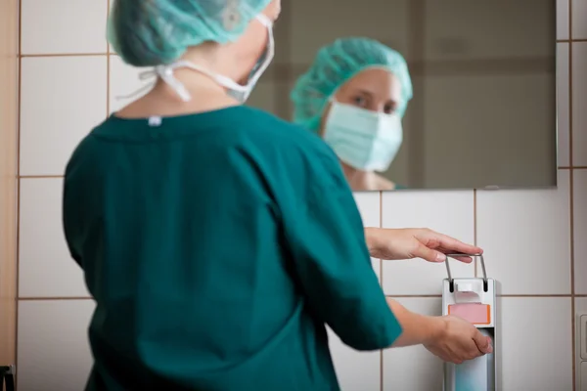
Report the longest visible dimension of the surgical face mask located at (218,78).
close to 18 cm
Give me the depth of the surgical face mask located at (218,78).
Looks like 135 cm.
